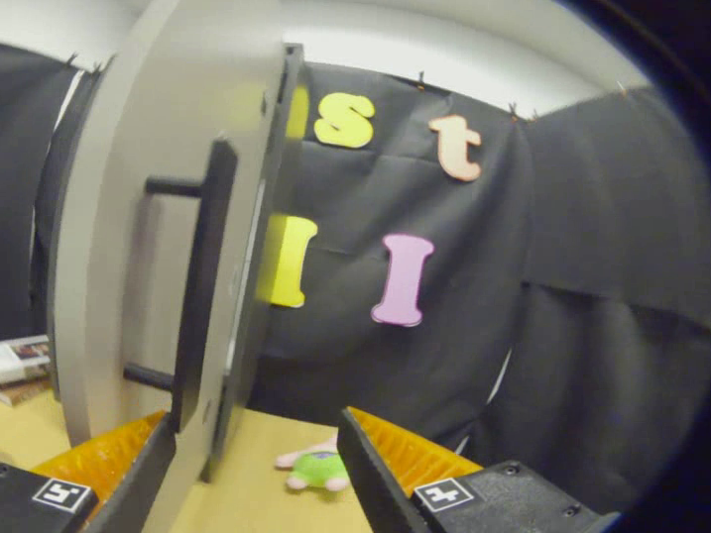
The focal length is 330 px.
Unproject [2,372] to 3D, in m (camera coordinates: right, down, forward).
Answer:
(-0.578, 0.198, 0.251)

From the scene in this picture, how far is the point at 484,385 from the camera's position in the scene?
1038 mm

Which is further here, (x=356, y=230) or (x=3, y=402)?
(x=356, y=230)

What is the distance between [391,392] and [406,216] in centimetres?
65.1

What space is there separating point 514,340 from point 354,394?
61.4 centimetres

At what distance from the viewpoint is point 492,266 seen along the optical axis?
103.5cm

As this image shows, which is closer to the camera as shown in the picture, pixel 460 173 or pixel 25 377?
pixel 25 377

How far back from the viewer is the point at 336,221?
968 mm

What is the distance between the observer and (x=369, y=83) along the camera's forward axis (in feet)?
3.26

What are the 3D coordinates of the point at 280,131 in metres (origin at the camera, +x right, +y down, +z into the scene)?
(-0.089, -0.214, 0.396)

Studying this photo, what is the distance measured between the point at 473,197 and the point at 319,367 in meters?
0.82

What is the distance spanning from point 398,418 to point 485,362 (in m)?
0.38

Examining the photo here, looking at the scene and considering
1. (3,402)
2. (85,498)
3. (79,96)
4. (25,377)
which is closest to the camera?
(85,498)

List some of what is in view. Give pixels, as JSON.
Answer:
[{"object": "door", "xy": [155, 258]}, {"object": "pink-green plush toy", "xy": [314, 469]}]

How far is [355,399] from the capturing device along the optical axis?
3.226 feet

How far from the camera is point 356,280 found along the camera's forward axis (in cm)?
97.2

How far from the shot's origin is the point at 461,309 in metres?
1.02

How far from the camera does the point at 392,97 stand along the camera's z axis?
3.292ft
